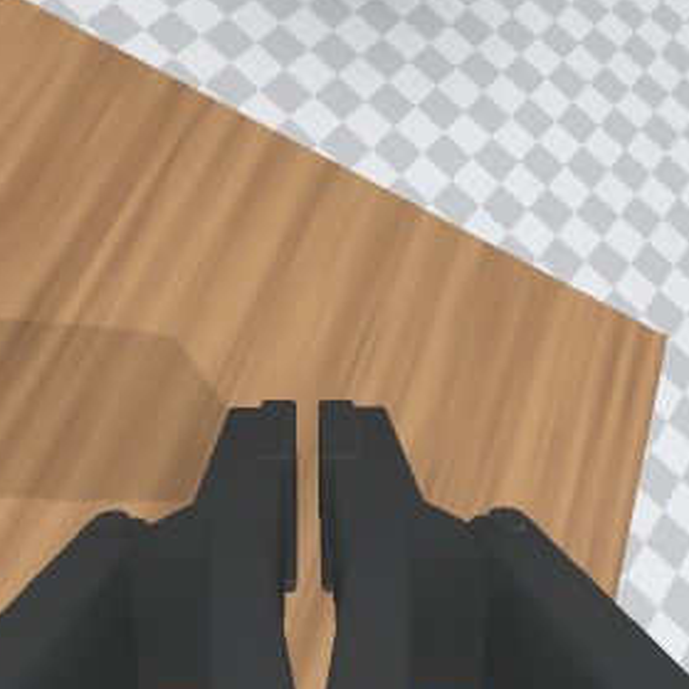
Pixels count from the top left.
The surface at <685, 45> is how far from the camera? Use cm.
~23.1 centimetres
Can you tell how far the surface at <114, 95> is from the camera? Use cm.
~16.7 centimetres
Who's closer to the camera, the surface at <576, 149> or the surface at <300, 159>?
the surface at <300, 159>
I'd like to know the distance between the surface at <685, 45> and the surface at <300, 159>. Use cm.
~12.6 centimetres
How far is the surface at <433, 337> from me, looking through this camera? Use cm.
~17.5 centimetres
Would the surface at <188, 6> be more than 10 centimetres from the camera in this shot?
yes
